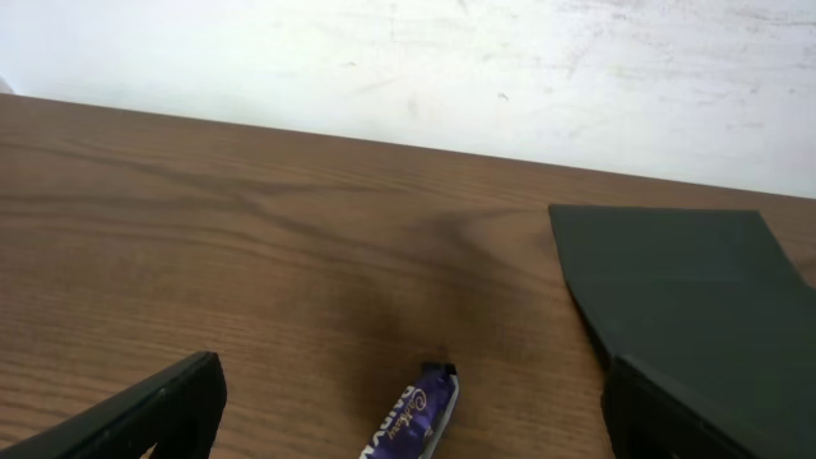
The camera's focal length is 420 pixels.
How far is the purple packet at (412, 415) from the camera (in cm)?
24.9
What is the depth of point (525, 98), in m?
0.404
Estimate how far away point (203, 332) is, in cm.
30.1
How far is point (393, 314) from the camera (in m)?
0.315
